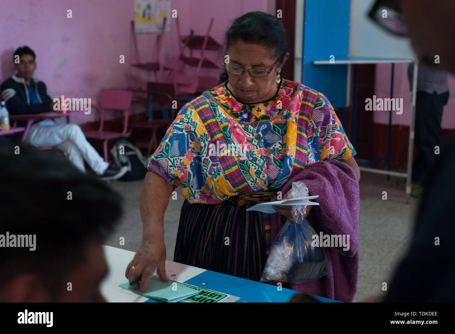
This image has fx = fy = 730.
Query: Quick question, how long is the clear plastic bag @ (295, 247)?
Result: 0.28 meters
